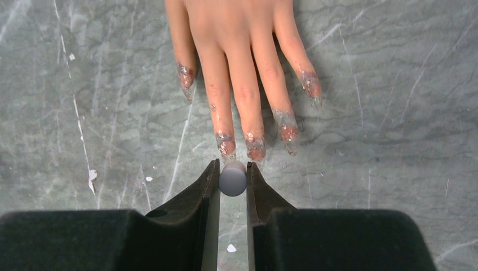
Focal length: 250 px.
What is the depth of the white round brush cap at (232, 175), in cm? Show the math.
True span ≈ 1.8 cm
Edges: (232, 162), (232, 196)
Span in the image = 196 - 162 = 34 px
Distance from the camera = focal length * true span / span in the image = 250 * 1.8 / 34 = 13.2 cm
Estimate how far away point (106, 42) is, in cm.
22.2
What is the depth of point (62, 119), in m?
0.27
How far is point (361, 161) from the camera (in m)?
0.17
